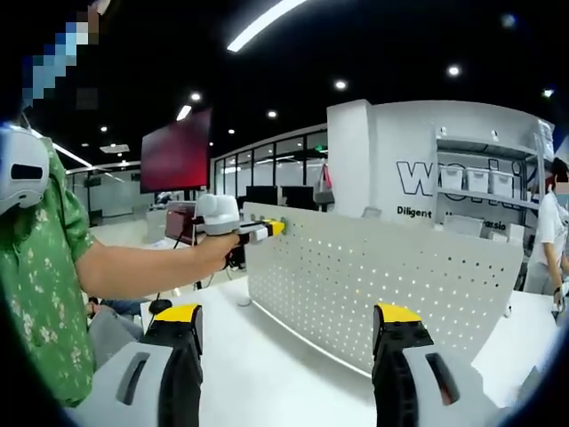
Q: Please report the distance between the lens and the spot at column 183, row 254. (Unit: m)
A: 0.286 m or so.
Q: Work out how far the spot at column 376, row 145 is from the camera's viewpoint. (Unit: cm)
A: The depth is 242.0 cm.
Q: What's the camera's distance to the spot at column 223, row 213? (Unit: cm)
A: I'd say 32.1 cm.
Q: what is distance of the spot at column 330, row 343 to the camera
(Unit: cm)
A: It's roughly 38.8 cm from the lens.
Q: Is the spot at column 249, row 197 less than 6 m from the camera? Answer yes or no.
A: Yes.
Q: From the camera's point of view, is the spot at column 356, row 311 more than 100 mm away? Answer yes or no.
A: Yes.
